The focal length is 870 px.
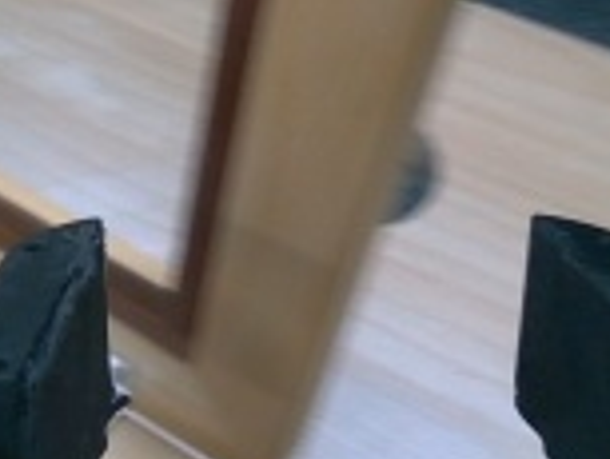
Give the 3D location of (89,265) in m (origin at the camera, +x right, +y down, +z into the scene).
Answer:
(-0.023, 0.004, 0.089)

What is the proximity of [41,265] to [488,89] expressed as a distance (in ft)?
0.731

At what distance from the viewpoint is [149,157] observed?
10.34 inches

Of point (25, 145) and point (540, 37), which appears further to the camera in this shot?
point (540, 37)

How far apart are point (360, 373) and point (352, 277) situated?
119 mm

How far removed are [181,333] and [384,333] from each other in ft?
0.375

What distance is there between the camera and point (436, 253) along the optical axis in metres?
0.250

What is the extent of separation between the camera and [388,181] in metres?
0.103

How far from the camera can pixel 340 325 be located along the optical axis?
4.76 inches

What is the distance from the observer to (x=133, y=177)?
0.257 m

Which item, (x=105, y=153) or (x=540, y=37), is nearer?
(x=105, y=153)

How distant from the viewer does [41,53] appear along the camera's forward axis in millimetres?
284

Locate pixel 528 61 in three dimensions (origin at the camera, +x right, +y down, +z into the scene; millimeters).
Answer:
(74, -56, 295)

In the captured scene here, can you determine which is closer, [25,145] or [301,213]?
[301,213]

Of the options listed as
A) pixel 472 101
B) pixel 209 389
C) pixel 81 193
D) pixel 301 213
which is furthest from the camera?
pixel 472 101

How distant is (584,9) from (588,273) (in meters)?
1.283

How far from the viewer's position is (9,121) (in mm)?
267

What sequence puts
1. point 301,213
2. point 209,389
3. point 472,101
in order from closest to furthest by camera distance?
1. point 301,213
2. point 209,389
3. point 472,101

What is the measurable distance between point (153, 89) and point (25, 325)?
0.211 meters

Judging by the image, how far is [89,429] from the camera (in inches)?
3.43

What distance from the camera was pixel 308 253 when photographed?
0.357ft

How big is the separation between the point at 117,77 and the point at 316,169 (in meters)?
0.194

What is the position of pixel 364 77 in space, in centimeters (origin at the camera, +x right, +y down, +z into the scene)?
(0.6, -1.6, 9.4)
